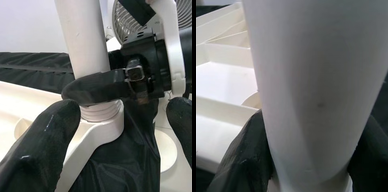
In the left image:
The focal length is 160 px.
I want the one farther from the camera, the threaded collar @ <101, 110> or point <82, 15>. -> The threaded collar @ <101, 110>.
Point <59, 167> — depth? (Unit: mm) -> 72mm.
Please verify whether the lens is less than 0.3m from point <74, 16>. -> Yes.
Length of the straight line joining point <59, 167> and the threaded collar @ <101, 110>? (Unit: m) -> 0.095m.
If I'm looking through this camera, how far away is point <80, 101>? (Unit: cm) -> 14.7cm.
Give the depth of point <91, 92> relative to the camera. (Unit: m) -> 0.135m.
